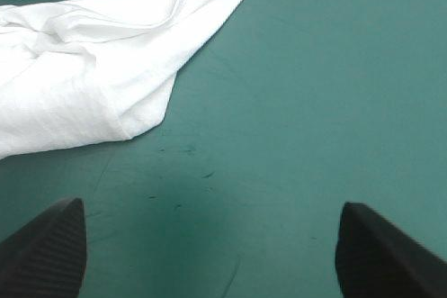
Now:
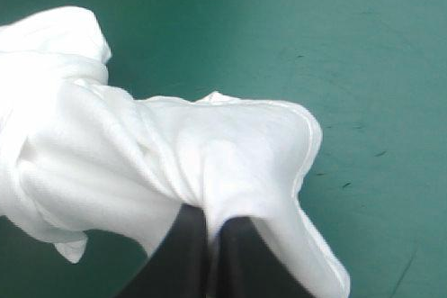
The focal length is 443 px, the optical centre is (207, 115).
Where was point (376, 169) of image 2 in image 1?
[204, 190]
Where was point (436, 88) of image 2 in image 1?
[256, 113]
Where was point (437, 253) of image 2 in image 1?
[255, 265]
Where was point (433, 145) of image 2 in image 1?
[254, 165]
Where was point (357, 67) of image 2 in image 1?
[189, 92]
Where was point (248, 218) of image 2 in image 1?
moved
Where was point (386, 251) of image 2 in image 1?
[212, 268]
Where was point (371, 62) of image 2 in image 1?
[201, 87]
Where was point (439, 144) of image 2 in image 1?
[258, 164]
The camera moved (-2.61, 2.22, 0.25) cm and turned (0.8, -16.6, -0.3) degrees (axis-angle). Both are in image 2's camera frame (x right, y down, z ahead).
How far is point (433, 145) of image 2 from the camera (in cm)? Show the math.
In image 1: (254, 165)
Lens distortion: small
Without the rotation = (254, 165) rotated by (-0.8, 16.6, 0.3) degrees = (392, 176)
Disparity in x = 392 − 433 = -41 px
Pixels from centre = 392 − 207 = 185 px
Depth = (focal length × move right − pixels from centre × move ahead) / disparity = (443 × (-2.61) − 185 × 0.25) / (-41) = (-1156.23 − 46.25) / (-41) = -1202.48 / (-41) = 29.3 cm
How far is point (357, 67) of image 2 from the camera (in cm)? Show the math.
In image 1: (189, 92)
Lens distortion: small
Without the rotation = (189, 92) rotated by (-0.8, 16.6, 0.3) degrees = (320, 98)
Disparity in x = 320 − 357 = -37 px
Pixels from centre = 320 − 207 = 113 px
Depth = (focal length × move right − pixels from centre × move ahead) / disparity = (443 × (-2.61) − 113 × 0.25) / (-37) = (-1156.23 − 28.25) / (-37) = -1184.48 / (-37) = 32.0 cm
